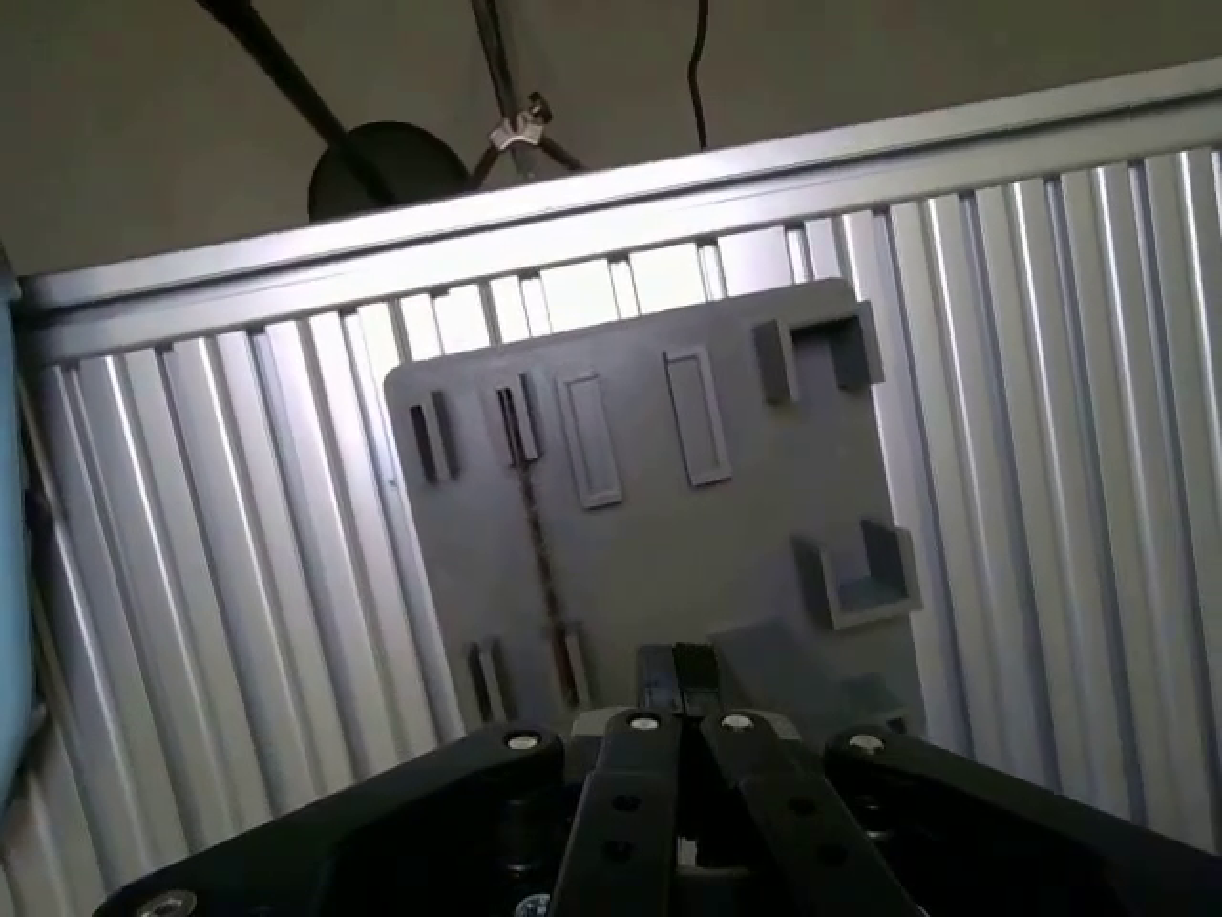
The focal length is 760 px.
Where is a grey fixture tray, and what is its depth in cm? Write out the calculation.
Pixel: (697, 444)
Endpoints: (432, 589), (887, 500)
Size in pixels = √((887 − 432)² + (589 − 500)²) = 464 px
Actual size ≈ 20.6 cm
Distance = focal length × actual size / size in pixels = 760 × 20.6 / 464 = 33.7 cm
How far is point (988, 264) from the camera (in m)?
0.338
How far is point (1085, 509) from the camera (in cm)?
34.8
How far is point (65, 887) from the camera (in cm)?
33.6
